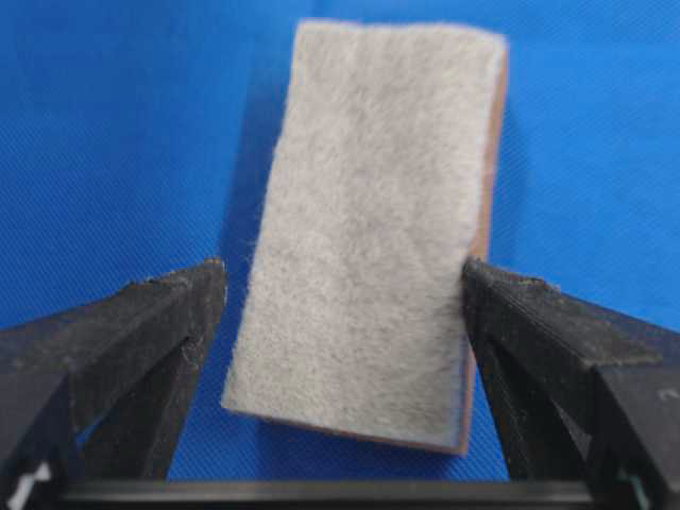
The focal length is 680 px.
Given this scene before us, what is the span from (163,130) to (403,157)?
87 millimetres

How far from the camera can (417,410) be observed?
5.51 inches

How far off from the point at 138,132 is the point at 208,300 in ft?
0.266

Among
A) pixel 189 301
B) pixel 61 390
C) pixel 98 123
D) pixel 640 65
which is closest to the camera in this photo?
pixel 61 390

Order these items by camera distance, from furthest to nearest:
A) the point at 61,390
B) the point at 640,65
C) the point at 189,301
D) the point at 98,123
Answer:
the point at 98,123 > the point at 640,65 > the point at 189,301 > the point at 61,390

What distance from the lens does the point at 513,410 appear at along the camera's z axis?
0.427 ft

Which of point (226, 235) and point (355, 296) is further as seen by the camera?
point (226, 235)

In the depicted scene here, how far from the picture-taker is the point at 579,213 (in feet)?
0.571

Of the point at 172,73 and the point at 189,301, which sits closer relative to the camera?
the point at 189,301

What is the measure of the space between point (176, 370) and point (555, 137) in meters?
0.116

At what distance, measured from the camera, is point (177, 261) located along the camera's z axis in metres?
0.193

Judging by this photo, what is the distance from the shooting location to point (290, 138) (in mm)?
166

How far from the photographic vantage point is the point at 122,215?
0.660ft

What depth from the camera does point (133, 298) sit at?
12.8cm

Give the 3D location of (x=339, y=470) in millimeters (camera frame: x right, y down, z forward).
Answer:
(3, 54, 167)

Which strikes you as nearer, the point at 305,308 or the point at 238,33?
the point at 305,308

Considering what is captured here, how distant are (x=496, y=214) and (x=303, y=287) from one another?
60mm

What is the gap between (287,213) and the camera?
160mm

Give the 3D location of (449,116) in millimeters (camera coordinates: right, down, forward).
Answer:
(28, -31, 155)

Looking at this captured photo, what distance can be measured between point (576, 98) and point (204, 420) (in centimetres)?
13.3

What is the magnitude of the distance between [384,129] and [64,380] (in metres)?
0.097

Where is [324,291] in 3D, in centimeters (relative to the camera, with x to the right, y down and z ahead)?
(-0.1, 0.9, 15.2)

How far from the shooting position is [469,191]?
0.150m
